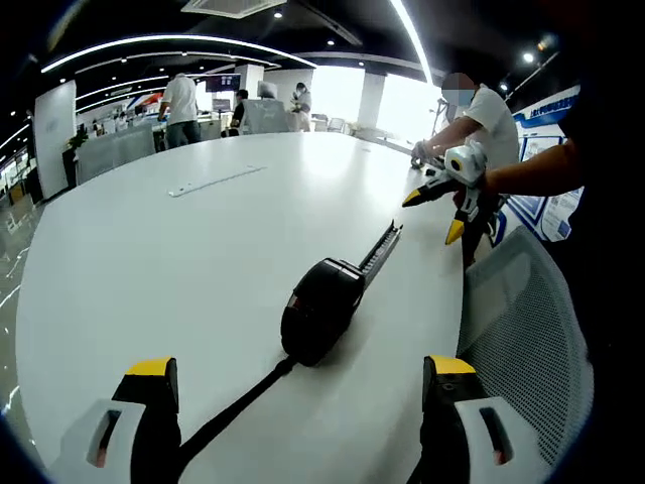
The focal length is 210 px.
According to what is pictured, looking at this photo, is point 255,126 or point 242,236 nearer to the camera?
point 242,236

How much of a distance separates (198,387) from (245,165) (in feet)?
2.049

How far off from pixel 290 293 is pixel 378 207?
328 mm

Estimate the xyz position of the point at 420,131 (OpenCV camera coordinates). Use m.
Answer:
(2.662, -3.035, 4.076)

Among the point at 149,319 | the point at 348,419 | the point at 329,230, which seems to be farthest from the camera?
the point at 329,230

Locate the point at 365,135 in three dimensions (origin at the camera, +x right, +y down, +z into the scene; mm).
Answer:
(1370, -3078, 4729)

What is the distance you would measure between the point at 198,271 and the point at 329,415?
0.742 feet

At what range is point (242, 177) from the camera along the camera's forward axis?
52.0cm

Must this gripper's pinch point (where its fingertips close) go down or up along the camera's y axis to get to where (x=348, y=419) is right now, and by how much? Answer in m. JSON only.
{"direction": "down", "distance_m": 0.082}

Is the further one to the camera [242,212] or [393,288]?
[242,212]

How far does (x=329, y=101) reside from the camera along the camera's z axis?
4736mm

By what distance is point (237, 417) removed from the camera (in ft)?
0.432

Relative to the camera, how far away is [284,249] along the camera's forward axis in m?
0.306

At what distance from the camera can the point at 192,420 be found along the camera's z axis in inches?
4.65

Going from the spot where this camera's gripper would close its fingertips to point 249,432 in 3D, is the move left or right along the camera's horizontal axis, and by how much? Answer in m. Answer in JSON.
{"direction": "left", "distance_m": 0.054}

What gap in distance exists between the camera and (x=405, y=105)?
389.4 cm

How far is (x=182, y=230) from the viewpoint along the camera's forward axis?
0.315 m

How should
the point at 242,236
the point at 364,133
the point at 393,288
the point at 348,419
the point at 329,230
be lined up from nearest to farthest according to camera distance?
the point at 348,419
the point at 393,288
the point at 242,236
the point at 329,230
the point at 364,133

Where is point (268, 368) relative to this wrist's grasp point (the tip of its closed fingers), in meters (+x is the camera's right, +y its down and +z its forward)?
(-0.043, 0.044, 0.057)

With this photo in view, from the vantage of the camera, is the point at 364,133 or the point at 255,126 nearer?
the point at 255,126

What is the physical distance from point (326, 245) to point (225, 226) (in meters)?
0.170

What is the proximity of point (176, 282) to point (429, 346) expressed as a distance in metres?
0.316

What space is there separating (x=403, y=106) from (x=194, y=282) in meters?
5.759

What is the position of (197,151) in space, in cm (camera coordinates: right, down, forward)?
(-51.0, -46.2, 76.8)

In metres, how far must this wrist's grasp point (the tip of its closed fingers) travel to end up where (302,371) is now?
0.078

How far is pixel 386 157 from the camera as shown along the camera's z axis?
104.2 cm

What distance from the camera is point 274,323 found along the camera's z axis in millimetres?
212
